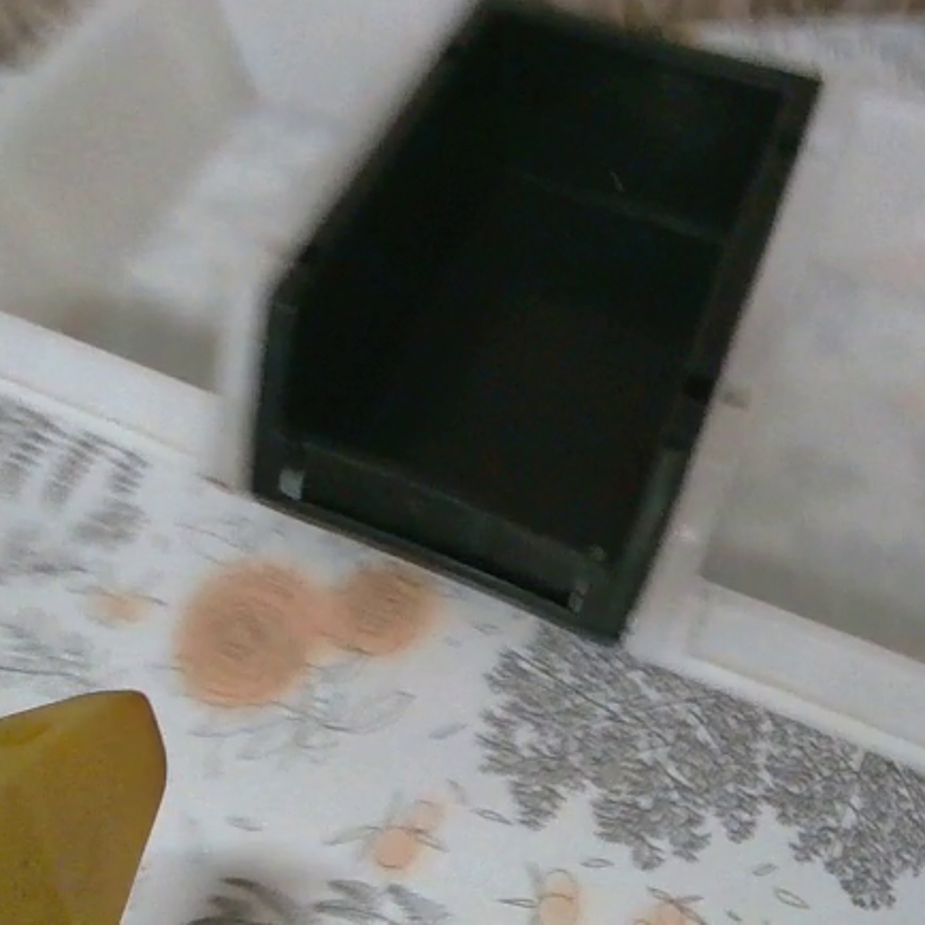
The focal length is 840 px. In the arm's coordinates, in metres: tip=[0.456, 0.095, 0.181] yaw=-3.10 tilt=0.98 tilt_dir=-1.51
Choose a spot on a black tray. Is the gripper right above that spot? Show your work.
Black tray: pixel (542, 350)
Going straight down, the gripper lands at: (570, 837)
Error right in the image ≈ -0.007 m
Error up in the image ≈ 0.156 m
Image right, in the arm's axes = (cos(yaw), sin(yaw)) = (cos(-3.10), sin(-3.10)) = (-0.999, -0.042)
Image up, in the arm's axes = (-sin(yaw), cos(yaw)) = (0.042, -0.999)
Move = error right · image right + error up · image up = -0.007 · (-0.999, -0.042) + 0.156 · (0.042, -0.999) = (0.014, -0.156) m
Goal = tip + move = (0.456, 0.095) + (0.014, -0.156) = (0.470, -0.061) m
Length of the move = √(0.014² + (-0.156)²) = 0.157 m
Lined up (within 0.02 m)? 0.157 ≥ 0.02, so no
